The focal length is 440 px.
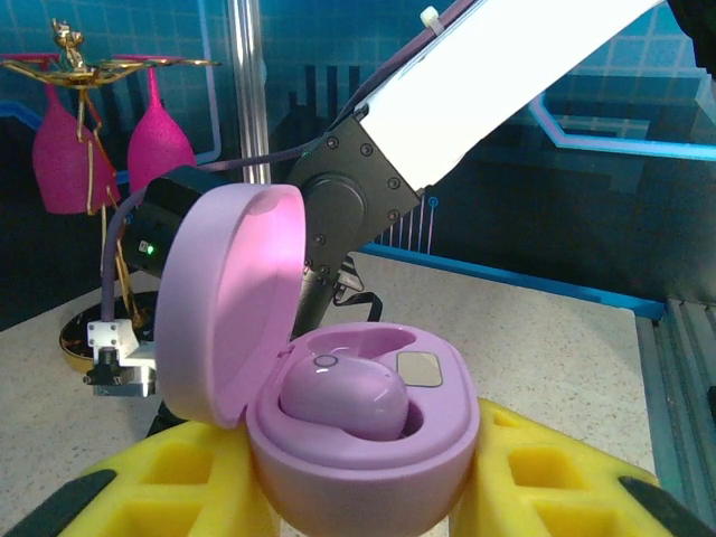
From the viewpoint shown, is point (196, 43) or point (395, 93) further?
point (196, 43)

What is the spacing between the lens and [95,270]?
0.629m

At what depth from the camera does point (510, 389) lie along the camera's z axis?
1.470ft

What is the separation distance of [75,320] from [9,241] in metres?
0.129

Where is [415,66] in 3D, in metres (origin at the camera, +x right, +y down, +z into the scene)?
(0.028, -0.098, 0.212)

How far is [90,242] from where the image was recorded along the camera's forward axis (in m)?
0.613

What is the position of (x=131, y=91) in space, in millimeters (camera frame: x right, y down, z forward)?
(-326, -255, 622)

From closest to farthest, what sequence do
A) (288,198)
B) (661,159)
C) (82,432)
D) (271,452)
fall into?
1. (271,452)
2. (288,198)
3. (82,432)
4. (661,159)

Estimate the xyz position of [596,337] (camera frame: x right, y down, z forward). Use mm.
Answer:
(295, 86, 534)

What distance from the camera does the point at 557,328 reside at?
552 millimetres

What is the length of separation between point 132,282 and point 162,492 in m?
0.663

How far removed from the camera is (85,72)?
0.385 metres

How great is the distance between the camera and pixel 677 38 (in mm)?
519

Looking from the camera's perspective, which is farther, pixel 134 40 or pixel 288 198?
pixel 134 40

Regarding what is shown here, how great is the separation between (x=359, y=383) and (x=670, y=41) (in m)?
0.661

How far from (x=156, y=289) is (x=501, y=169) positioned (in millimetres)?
548

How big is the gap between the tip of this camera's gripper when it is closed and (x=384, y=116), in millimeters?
165

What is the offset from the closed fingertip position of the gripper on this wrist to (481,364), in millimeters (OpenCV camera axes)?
(137, 73, 393)

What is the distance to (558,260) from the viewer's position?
0.679 m

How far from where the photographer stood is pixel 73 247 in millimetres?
594

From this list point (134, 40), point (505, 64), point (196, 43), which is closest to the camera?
point (505, 64)

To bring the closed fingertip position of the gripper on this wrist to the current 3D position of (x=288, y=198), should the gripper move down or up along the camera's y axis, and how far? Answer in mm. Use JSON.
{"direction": "up", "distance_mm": 48}

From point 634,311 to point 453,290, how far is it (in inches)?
10.45

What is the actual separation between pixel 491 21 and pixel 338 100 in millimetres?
579

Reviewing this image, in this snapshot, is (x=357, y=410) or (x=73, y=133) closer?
(x=357, y=410)

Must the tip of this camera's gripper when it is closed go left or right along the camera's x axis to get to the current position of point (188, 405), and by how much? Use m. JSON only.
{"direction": "left", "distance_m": 0.025}

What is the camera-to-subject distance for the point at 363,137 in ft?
0.711
